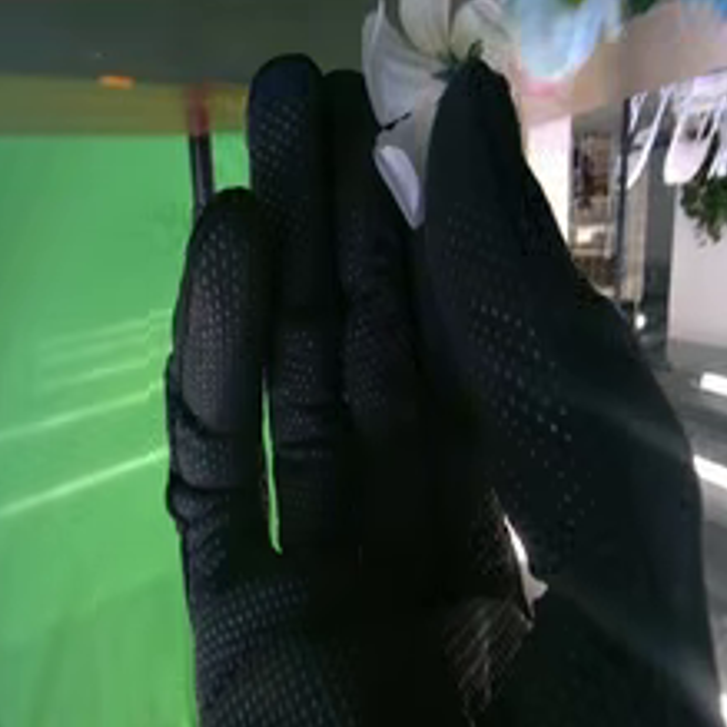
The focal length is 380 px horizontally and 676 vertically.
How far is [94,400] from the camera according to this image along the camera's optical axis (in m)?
1.03

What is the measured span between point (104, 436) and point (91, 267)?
0.867 feet

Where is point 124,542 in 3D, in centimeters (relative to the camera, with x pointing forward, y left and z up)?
(108.4, 69.3, -29.2)

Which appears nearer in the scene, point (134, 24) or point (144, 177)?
point (134, 24)

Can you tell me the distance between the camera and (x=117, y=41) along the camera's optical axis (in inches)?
7.80

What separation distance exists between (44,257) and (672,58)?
126.1 centimetres

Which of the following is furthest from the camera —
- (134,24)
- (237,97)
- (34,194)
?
(34,194)

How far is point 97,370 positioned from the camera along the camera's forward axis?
1029mm

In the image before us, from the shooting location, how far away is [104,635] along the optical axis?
1.08m

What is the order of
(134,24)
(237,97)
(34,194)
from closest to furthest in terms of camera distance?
1. (134,24)
2. (237,97)
3. (34,194)

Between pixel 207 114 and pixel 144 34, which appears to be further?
pixel 207 114

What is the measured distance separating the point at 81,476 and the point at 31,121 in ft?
3.11

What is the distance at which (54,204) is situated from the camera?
0.96m

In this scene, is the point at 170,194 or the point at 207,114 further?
the point at 170,194

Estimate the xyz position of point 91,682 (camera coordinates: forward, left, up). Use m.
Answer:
(1.070, 0.779, -0.513)

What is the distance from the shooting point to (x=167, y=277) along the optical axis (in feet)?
3.64

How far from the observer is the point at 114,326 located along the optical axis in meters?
1.04

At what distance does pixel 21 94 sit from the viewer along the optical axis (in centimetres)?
23.2

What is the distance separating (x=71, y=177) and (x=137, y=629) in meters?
0.74

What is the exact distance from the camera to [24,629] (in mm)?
981

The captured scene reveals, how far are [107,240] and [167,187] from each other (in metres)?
0.18

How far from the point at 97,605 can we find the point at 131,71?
3.754ft

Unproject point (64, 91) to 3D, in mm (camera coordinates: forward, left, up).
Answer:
(235, 189, 97)
